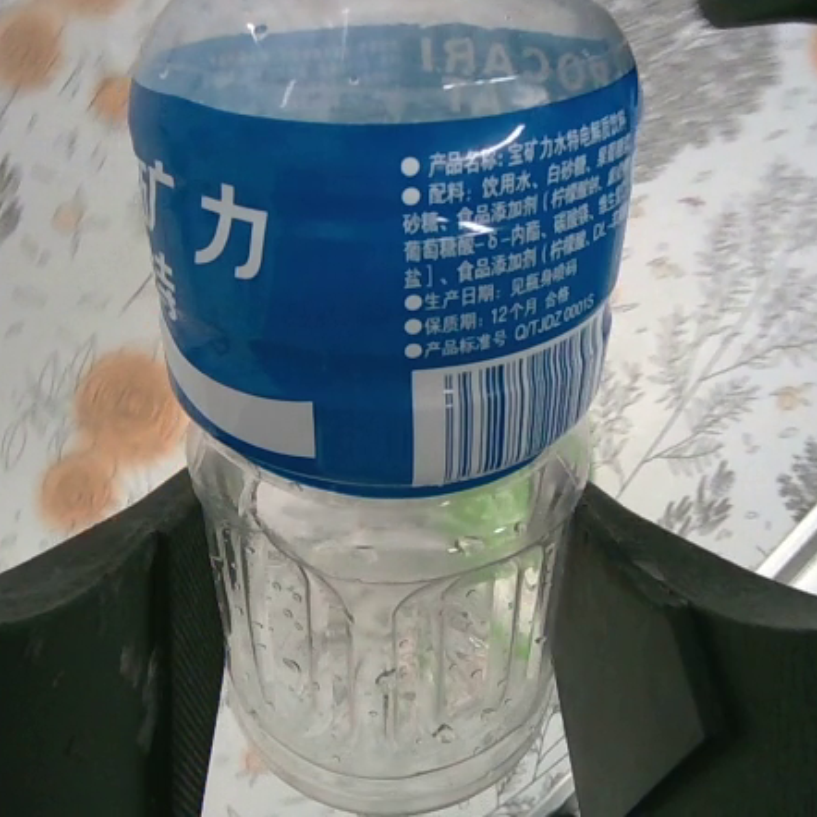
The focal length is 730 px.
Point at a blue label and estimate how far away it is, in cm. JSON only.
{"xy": [383, 291], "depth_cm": 7.2}
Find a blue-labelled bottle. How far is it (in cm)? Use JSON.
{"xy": [383, 119], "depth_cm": 6.7}
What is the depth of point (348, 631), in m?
0.104
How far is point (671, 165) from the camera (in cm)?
30.1
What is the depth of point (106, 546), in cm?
9.5
